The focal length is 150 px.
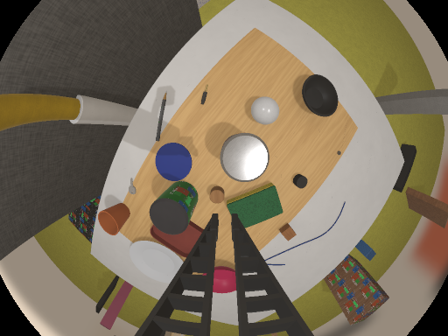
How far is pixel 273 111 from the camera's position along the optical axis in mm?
259

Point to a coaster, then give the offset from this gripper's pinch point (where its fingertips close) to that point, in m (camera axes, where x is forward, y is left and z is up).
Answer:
(173, 161), offset (0.190, 0.112, 0.063)

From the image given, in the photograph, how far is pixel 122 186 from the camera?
0.349 meters

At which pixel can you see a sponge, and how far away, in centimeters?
[256,205], 32.4 centimeters

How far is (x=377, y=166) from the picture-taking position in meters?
0.332

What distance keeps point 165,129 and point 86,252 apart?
235.3cm

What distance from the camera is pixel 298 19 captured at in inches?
9.87

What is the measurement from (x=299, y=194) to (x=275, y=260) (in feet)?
0.725

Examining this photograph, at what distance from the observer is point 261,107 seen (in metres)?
0.258

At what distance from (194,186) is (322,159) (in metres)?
0.318

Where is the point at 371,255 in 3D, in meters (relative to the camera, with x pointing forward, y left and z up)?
(0.989, -1.713, -1.011)

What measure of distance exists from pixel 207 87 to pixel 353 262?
1.950 metres

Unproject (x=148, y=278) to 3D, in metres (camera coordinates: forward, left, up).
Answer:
(0.424, 0.283, -0.414)

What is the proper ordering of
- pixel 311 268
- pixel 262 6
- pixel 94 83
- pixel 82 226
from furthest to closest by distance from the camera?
pixel 82 226 > pixel 311 268 > pixel 94 83 > pixel 262 6

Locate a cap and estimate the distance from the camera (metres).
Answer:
[300, 181], 0.320 metres

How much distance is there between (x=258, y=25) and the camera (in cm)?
26.3

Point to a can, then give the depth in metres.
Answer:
(244, 156), 0.220 metres

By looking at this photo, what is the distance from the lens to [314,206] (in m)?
0.356

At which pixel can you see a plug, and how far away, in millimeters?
[204,95], 297 millimeters

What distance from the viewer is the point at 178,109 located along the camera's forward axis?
0.311m

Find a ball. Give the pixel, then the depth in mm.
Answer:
[265, 110], 258 mm

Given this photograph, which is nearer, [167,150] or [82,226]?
[167,150]

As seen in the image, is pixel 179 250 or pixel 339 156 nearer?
pixel 339 156
